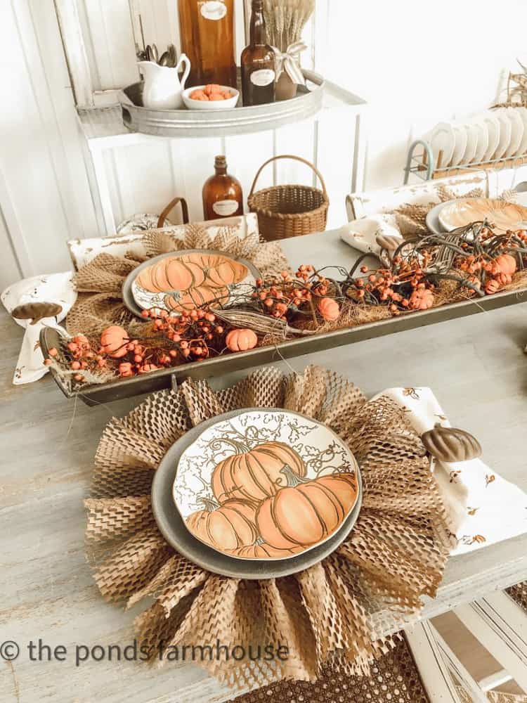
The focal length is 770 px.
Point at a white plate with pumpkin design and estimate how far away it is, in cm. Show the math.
Location: (265, 486)
Endpoints: (173, 493), (357, 477)
Size in the image = √((357 - 173)² + (493 - 477)²) = 185 px
True size ≈ 22.5 cm
Distance = focal length × true size / size in the image = 770 × 22.5 / 185 = 93.6 cm
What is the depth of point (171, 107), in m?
1.61
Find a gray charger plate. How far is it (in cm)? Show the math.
Location: (204, 551)
Endpoints: (152, 486), (318, 562)
Size in the image = √((318 - 152)² + (562 - 486)²) = 183 px
True size ≈ 20.5 cm
Distance = focal length × true size / size in the image = 770 × 20.5 / 183 = 86.3 cm
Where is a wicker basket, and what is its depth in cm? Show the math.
Location: (289, 207)
Endpoints: (249, 208), (329, 205)
Size in the image = √((329 - 249)² + (208 - 205)²) = 80 px
True size ≈ 20.7 cm
Distance = focal length × true size / size in the image = 770 × 20.7 / 80 = 199.2 cm
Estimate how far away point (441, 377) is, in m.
1.15
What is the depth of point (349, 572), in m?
0.86
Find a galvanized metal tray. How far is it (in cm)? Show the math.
Location: (219, 117)
Endpoints: (124, 120), (320, 106)
Size in the image = √((320 - 124)² + (120 - 106)²) = 196 px
True size ≈ 40.9 cm
Distance = focal length × true size / size in the image = 770 × 40.9 / 196 = 160.7 cm
